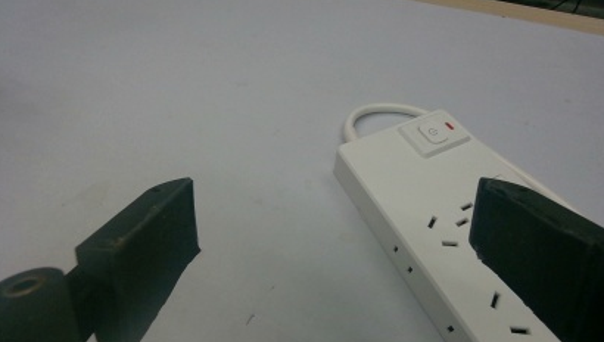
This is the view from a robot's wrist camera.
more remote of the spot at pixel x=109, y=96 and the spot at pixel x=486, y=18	The spot at pixel x=486, y=18
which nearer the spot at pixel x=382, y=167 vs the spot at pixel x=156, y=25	The spot at pixel x=382, y=167
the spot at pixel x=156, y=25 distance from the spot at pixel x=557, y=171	39.8 centimetres
